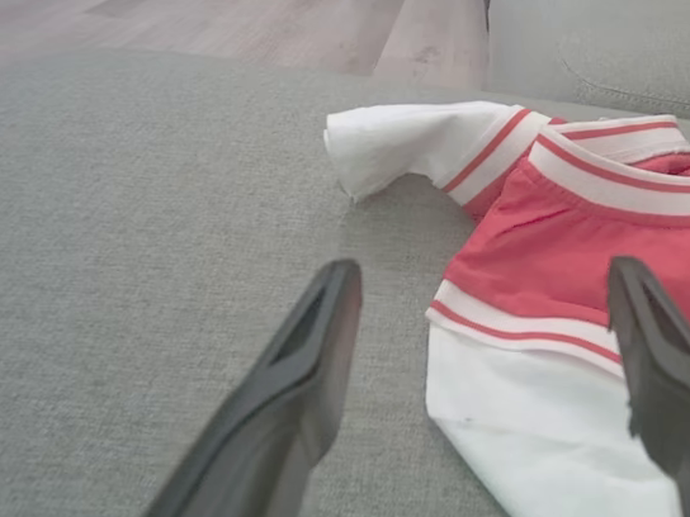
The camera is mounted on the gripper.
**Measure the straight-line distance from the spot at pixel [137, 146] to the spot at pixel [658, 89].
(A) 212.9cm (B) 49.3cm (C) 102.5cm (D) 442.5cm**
(B)

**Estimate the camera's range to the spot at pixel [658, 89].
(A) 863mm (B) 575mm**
(B)

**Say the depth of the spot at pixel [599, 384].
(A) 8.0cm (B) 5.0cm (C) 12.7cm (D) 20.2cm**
(D)

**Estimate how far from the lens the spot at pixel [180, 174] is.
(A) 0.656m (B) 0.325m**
(B)

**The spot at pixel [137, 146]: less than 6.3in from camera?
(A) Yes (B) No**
(B)

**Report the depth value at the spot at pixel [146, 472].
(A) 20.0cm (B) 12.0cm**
(A)

